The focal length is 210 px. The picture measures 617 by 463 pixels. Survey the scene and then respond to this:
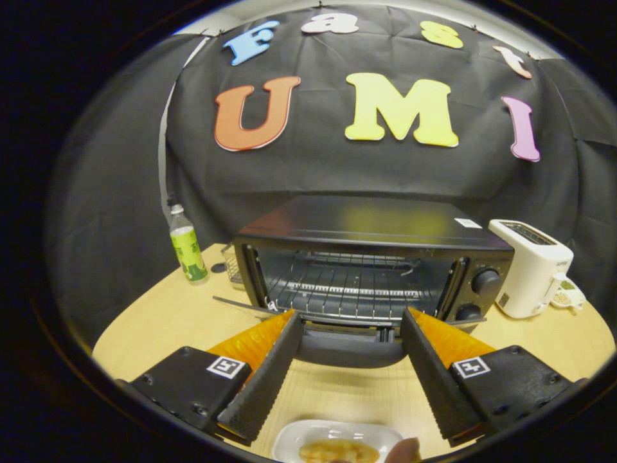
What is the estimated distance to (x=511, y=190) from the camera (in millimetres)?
441

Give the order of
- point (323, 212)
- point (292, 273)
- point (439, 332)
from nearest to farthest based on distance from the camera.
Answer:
1. point (439, 332)
2. point (323, 212)
3. point (292, 273)

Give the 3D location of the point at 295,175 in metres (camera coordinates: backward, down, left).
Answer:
(-0.593, -0.184, 0.043)

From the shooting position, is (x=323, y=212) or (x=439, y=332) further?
(x=323, y=212)

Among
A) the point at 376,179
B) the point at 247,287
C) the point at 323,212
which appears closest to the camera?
the point at 247,287

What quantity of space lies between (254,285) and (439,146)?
0.617 m

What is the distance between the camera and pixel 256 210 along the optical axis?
0.648 metres

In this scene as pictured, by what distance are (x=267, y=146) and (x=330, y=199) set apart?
1.140 ft

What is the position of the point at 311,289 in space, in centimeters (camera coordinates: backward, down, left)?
(-35.9, 11.6, -0.2)

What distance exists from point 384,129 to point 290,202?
1.268ft

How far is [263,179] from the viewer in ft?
2.018

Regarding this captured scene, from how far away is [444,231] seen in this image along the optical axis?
0.675ft

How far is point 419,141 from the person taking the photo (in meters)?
0.492

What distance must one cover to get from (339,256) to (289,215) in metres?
0.200

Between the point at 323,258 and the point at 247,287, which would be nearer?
the point at 247,287

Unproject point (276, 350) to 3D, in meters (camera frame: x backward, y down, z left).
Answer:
(-0.095, 0.072, 0.021)

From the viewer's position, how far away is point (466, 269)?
17.4 cm

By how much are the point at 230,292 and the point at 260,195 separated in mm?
343

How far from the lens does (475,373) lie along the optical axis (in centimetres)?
4.2

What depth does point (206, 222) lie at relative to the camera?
0.716m

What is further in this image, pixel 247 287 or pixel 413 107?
pixel 413 107

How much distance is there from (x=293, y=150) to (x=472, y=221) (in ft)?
1.682

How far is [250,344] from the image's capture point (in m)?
0.099
